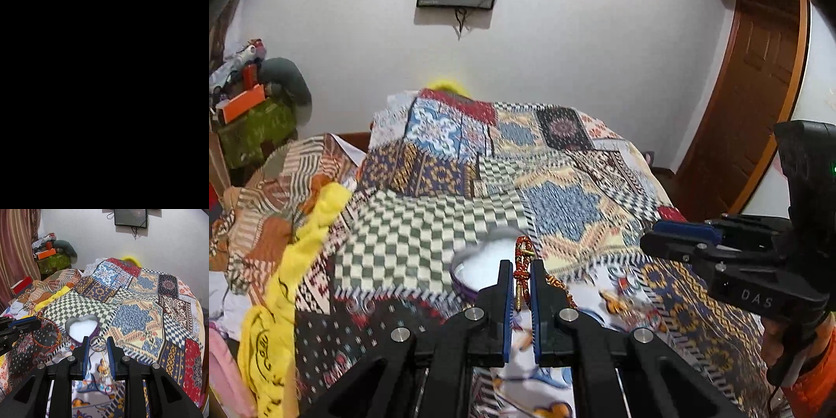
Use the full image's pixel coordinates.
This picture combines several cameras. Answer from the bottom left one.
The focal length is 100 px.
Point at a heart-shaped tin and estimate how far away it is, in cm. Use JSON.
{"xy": [82, 329], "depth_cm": 27.9}
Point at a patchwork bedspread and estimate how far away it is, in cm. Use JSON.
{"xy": [140, 311], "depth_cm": 31.8}
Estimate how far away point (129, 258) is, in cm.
113.8
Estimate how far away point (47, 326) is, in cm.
32.1
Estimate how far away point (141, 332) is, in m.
0.243
